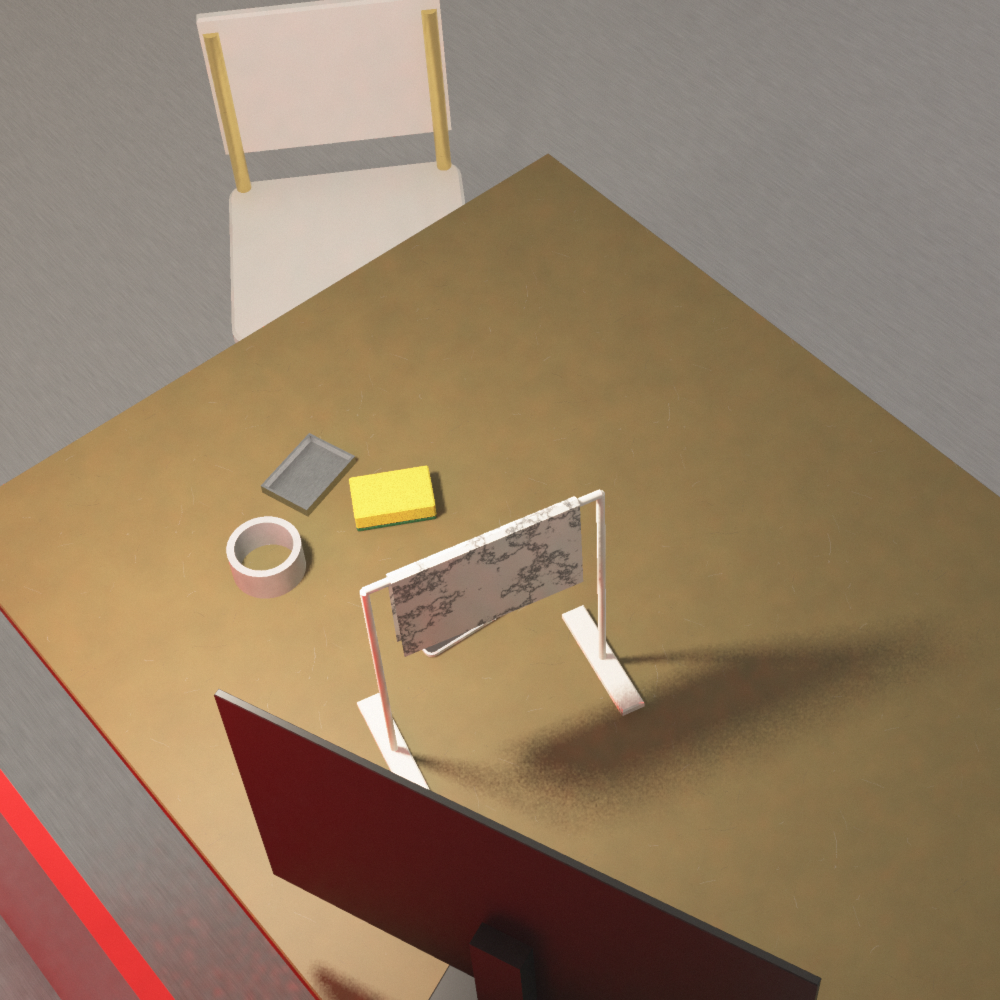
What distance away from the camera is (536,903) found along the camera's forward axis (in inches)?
64.42

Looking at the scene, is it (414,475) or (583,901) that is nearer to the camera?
(583,901)

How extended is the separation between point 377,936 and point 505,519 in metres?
0.59

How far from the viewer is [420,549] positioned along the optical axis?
2355 millimetres

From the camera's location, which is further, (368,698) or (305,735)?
(368,698)

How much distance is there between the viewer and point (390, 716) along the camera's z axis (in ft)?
6.89

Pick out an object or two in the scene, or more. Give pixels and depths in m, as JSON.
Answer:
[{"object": "sponge", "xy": [392, 498], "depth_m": 2.369}]

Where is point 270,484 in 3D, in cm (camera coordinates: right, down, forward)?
(-30.6, -2.1, 242.8)

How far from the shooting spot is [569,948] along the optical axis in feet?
5.50

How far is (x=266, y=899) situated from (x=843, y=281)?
7.317 feet

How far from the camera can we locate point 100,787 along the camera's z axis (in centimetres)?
319.0

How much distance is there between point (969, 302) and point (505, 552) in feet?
6.97

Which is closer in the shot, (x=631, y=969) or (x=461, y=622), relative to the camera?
(x=631, y=969)

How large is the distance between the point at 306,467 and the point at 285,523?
136 mm

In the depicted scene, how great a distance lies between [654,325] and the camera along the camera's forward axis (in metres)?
2.58

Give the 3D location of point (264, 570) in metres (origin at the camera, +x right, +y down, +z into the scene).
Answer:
(-0.296, 0.089, 2.288)

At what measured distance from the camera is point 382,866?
5.792 feet

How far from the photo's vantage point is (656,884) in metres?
2.05
